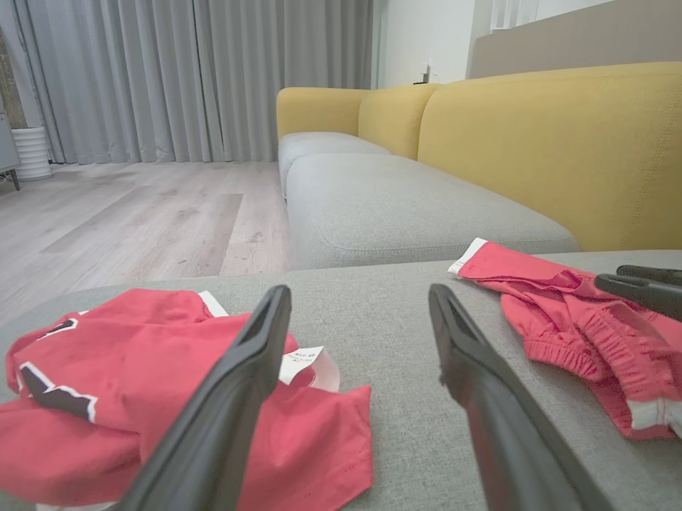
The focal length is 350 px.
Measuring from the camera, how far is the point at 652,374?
0.182 meters

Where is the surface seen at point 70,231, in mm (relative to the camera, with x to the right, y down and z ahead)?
(-1220, -110, 1602)

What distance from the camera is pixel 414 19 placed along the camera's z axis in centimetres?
230.2

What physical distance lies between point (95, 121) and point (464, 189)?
3469 millimetres

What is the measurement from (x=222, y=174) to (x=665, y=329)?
9.768ft

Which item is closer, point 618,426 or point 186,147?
point 618,426

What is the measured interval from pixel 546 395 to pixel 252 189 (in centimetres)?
234.7

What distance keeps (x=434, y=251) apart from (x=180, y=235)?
129.9 cm

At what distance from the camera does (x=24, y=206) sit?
6.409ft

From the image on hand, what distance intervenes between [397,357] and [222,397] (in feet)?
0.674

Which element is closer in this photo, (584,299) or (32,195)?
(584,299)

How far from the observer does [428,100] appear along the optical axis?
5.087ft

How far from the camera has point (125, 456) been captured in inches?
5.49

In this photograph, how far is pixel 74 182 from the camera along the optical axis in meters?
2.501

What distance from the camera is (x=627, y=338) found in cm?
20.4

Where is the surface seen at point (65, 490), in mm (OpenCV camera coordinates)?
(-115, 98, 140)

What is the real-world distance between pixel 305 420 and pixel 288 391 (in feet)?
0.060

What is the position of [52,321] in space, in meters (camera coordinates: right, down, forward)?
(-0.283, 0.064, 0.342)

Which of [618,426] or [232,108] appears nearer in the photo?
[618,426]

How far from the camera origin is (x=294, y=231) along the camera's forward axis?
984 millimetres

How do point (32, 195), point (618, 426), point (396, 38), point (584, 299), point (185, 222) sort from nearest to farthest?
1. point (618, 426)
2. point (584, 299)
3. point (185, 222)
4. point (32, 195)
5. point (396, 38)

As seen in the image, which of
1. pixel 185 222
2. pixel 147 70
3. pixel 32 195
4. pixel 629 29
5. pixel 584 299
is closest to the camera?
pixel 584 299

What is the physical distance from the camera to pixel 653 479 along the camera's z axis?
0.566 ft
